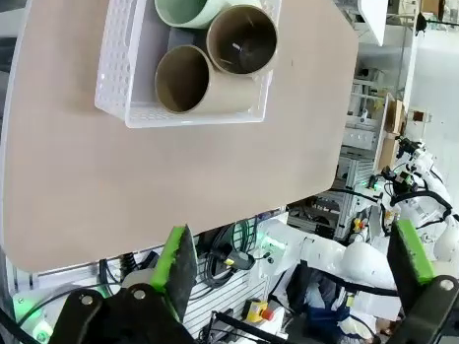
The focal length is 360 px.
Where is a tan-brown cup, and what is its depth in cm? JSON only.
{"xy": [240, 42], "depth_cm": 46.6}
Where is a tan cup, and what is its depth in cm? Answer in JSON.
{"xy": [188, 85], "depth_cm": 46.0}
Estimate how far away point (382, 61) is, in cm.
465.2
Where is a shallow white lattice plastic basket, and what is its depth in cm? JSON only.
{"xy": [136, 38], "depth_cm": 32.7}
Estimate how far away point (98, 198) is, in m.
0.391
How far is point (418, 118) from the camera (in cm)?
455.5
